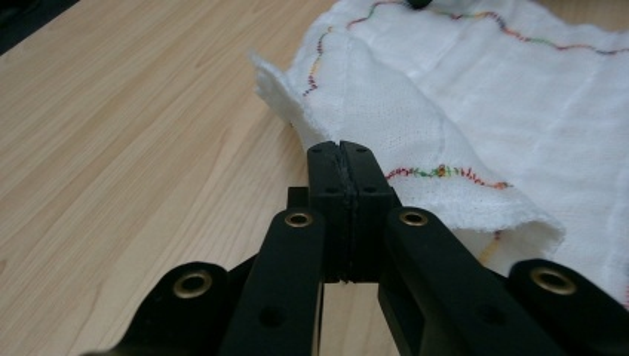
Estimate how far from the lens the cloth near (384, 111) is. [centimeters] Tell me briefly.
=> It's roughly 18.5 cm from the lens.
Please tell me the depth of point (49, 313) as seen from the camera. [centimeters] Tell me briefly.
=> It's about 16.4 cm away.
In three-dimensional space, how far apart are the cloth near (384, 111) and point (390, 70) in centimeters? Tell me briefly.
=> Somewhere around 4.0 cm.
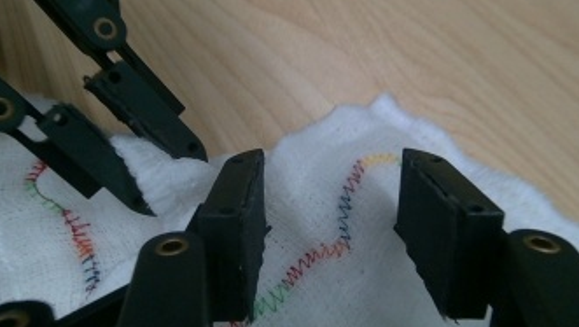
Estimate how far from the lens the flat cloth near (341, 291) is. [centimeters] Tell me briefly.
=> It's roughly 8.8 cm from the lens.
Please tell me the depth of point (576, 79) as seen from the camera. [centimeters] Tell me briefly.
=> It's about 16.0 cm away.
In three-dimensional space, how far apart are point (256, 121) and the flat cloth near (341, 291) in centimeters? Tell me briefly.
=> Somewhere around 7.7 cm.
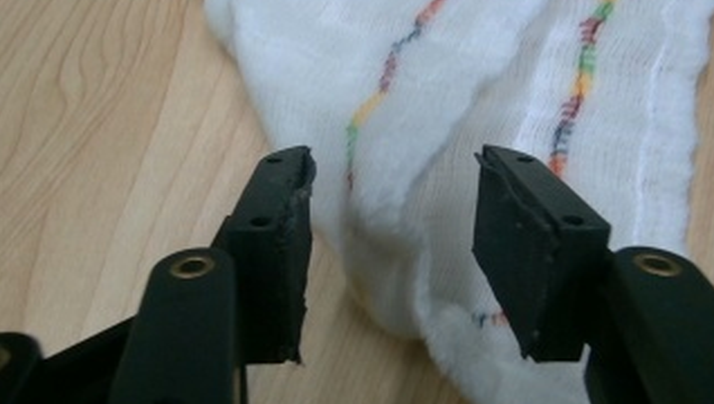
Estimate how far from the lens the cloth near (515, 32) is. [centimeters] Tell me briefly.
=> It's roughly 13.9 cm from the lens.
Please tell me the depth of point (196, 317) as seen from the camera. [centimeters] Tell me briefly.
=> It's about 6.2 cm away.
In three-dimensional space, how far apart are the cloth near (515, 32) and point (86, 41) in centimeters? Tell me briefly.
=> Somewhere around 13.8 cm.
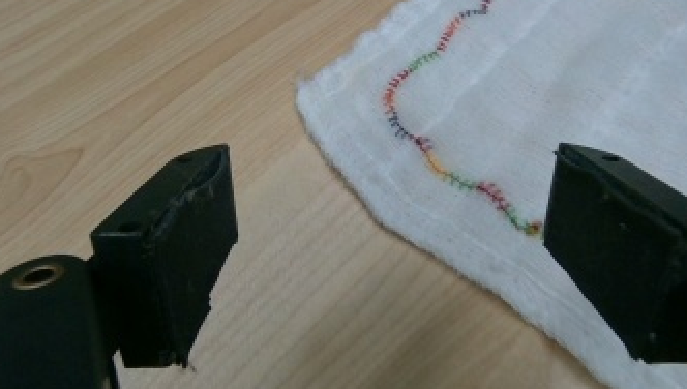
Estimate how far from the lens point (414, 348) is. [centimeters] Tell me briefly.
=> It's roughly 12.9 cm from the lens.
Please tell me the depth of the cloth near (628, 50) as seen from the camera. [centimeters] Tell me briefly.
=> It's about 17.5 cm away.
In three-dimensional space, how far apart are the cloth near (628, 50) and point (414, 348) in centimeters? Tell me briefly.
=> Somewhere around 14.7 cm.
